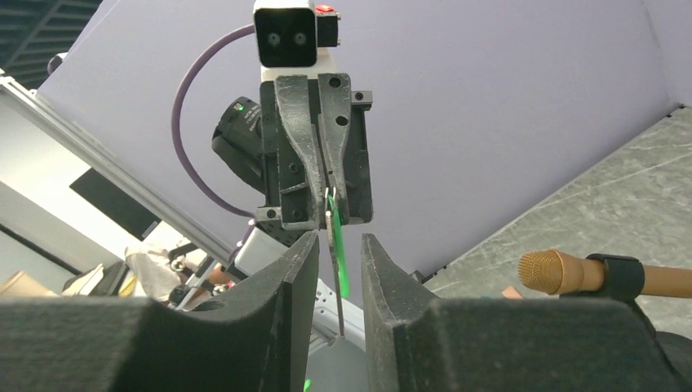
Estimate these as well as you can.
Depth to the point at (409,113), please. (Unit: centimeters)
75.4cm
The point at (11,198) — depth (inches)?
101.4in
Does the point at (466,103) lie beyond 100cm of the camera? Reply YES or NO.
NO
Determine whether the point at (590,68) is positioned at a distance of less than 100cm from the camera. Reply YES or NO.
YES
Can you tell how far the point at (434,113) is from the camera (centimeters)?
75.9cm
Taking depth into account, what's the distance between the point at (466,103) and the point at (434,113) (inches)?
2.8in
